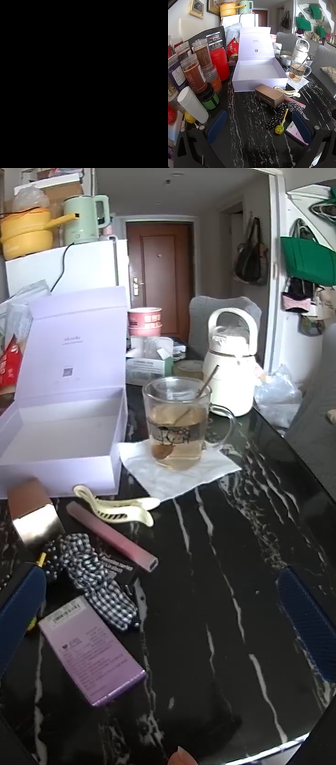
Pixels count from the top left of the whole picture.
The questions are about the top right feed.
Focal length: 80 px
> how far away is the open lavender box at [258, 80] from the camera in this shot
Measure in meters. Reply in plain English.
The estimated depth of the open lavender box at [258, 80] from the camera is 0.295m.
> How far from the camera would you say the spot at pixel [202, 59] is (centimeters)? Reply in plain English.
Relative to the camera, the spot at pixel [202, 59] sits at a depth of 23.7cm.
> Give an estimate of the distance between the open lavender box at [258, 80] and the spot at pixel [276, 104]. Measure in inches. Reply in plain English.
The spot at pixel [276, 104] lies at a distance from the open lavender box at [258, 80] of about 4.5in.
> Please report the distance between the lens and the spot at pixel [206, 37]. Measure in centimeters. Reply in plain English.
The distance from the camera to the spot at pixel [206, 37] is 32.0cm.
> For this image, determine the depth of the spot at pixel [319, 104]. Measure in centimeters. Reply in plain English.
Seen from the camera, the spot at pixel [319, 104] lies at a depth of 24.0cm.
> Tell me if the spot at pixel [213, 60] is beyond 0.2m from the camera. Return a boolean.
True
